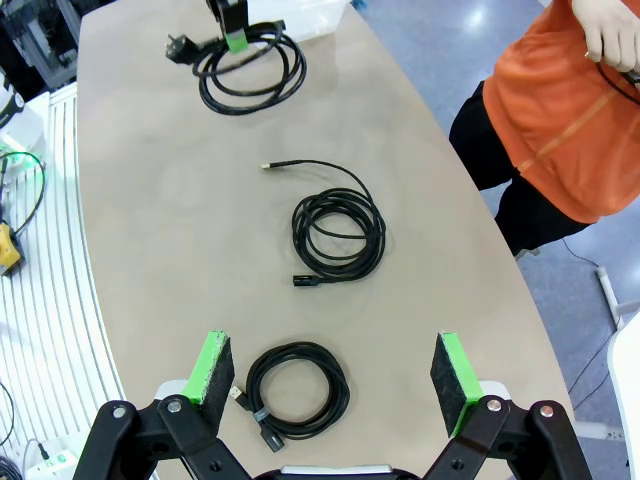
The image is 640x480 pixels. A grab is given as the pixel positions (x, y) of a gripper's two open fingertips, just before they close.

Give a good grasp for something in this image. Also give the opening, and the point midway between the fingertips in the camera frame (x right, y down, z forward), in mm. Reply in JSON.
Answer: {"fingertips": [[325, 219], [334, 253]], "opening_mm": 50, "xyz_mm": [10, -18, 496]}

